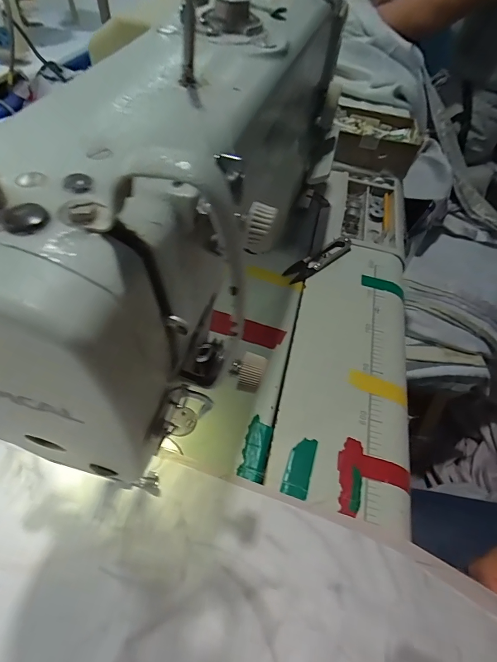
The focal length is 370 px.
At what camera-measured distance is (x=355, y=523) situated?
262mm

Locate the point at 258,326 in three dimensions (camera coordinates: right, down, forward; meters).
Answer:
(0.009, -0.005, 0.363)

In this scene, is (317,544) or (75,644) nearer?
(75,644)

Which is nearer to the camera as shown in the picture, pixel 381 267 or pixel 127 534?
pixel 127 534

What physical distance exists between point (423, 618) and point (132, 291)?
27.5cm

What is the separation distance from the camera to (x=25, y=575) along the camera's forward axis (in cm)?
22.4

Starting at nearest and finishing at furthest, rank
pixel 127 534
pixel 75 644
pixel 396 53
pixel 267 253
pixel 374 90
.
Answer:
1. pixel 75 644
2. pixel 127 534
3. pixel 267 253
4. pixel 374 90
5. pixel 396 53

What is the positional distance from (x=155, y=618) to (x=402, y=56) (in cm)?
118.6

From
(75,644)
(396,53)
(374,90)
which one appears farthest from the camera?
(396,53)

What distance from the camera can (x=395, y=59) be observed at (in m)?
0.909

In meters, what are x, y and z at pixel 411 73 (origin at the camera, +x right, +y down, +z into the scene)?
(0.423, -0.667, 0.969)

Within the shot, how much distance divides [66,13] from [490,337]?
1280 millimetres

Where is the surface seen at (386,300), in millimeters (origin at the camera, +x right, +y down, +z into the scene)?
(149, -33, 406)

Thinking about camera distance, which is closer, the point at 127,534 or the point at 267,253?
the point at 127,534

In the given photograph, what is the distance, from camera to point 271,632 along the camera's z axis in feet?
0.722

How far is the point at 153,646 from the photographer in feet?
0.691

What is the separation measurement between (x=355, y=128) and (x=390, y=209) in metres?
0.172

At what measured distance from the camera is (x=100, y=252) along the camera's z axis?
0.097 metres

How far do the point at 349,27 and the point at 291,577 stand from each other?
113.1 cm

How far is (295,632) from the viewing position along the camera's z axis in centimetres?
22.1

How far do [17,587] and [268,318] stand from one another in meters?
0.271

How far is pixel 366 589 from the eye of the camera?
0.776ft

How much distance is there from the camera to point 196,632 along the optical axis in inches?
8.54
